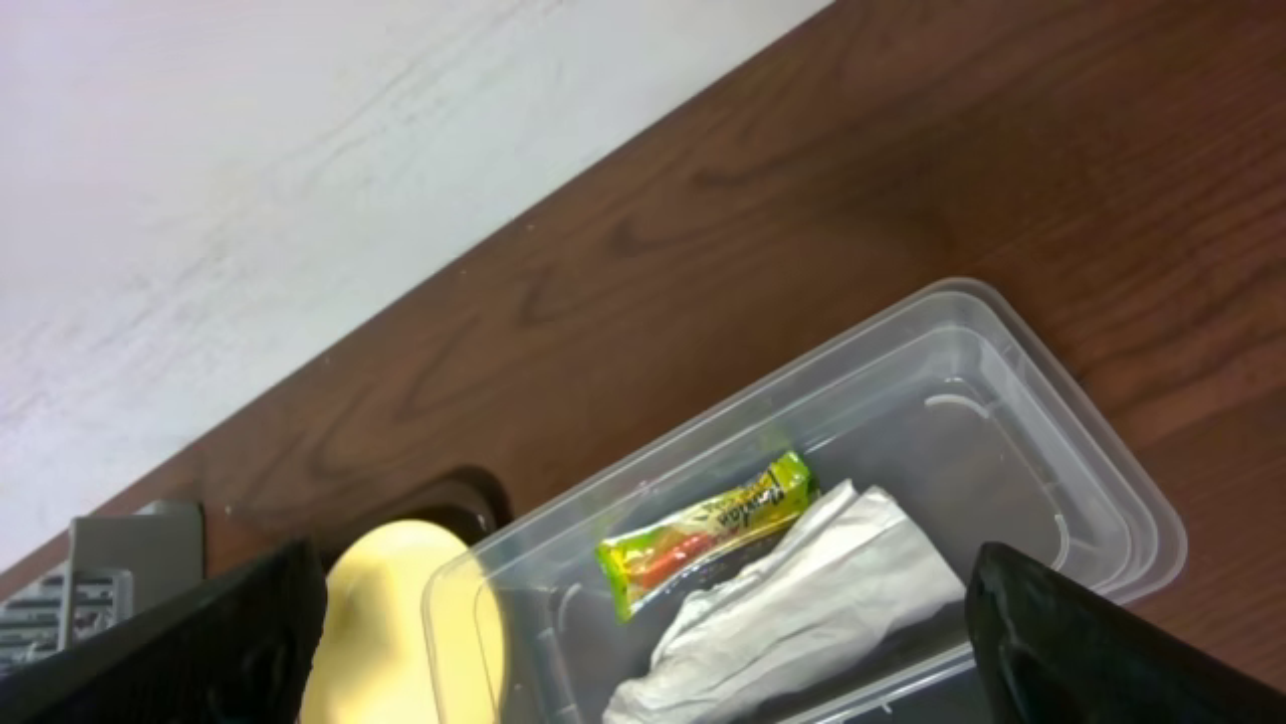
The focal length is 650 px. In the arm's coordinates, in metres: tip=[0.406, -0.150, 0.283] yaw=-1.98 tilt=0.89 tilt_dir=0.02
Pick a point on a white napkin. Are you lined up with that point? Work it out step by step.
White napkin: pixel (854, 580)
Spot straight below the gripper: (889, 600)
Error right in the image ≈ -0.014 m
Error up in the image ≈ 0.010 m
Image right, in the arm's axes = (cos(yaw), sin(yaw)) = (cos(-1.98), sin(-1.98)) = (-0.398, -0.917)
Image up, in the arm's axes = (-sin(yaw), cos(yaw)) = (0.917, -0.398)
Move = error right × image right + error up × image up = -0.014 × (-0.398, -0.917) + 0.010 × (0.917, -0.398) = (0.015, 0.009) m
New position = tip + move = (0.406, -0.150) + (0.015, 0.009) = (0.421, -0.141) m
Distance to move = √(0.015² + 0.009²) = 0.017 m
Lined up (within 0.02 m)? 0.017 < 0.02, so yes
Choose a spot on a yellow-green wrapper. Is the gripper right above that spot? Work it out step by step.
Yellow-green wrapper: pixel (658, 552)
Spot straight below the gripper: (889, 600)
Error right in the image ≈ -0.117 m
Error up in the image ≈ 0.027 m
Image right, in the arm's axes = (cos(yaw), sin(yaw)) = (cos(-1.98), sin(-1.98)) = (-0.398, -0.917)
Image up, in the arm's axes = (-sin(yaw), cos(yaw)) = (0.917, -0.398)
Move = error right × image right + error up × image up = -0.117 × (-0.398, -0.917) + 0.027 × (0.917, -0.398) = (0.071, 0.097) m
New position = tip + move = (0.406, -0.150) + (0.071, 0.097) = (0.477, -0.053) m
Distance to move = √(0.071² + 0.097²) = 0.120 m
Lined up (within 0.02 m)? 0.120 ≥ 0.02, so no
